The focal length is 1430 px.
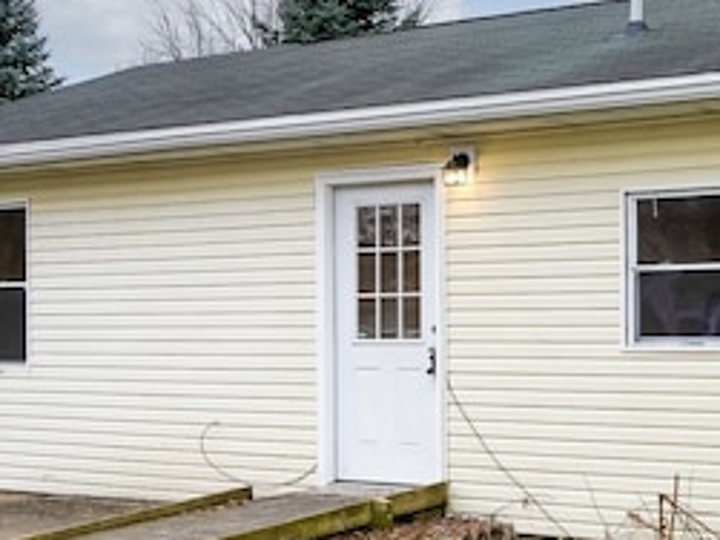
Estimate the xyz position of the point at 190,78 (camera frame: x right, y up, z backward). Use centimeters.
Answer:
(-154, 173, -1334)

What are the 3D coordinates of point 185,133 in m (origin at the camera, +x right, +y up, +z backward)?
(-1.17, 0.91, -9.77)

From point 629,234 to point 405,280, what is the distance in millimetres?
1661

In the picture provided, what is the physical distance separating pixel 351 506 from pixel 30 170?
404cm

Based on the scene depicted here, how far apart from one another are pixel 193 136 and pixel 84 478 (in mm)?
2863

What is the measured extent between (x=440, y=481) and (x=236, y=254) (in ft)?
7.19

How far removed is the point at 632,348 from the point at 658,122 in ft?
4.37

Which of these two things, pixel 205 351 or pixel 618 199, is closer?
pixel 618 199

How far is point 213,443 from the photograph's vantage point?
33.5ft

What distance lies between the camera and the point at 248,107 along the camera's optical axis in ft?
33.3

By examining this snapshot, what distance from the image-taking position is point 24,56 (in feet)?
91.2

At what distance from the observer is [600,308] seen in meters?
8.58

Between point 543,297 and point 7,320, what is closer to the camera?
point 543,297

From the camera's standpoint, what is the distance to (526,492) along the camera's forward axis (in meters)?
8.84

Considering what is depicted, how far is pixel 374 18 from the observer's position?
1094 inches

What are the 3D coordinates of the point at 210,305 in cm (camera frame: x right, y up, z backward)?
(-105, -26, -1020)

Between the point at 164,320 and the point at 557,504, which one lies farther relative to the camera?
the point at 164,320

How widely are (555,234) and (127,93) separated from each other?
5.49 metres

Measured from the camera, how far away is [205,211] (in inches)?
403

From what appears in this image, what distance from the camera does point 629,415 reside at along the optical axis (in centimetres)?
847

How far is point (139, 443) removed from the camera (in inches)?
416
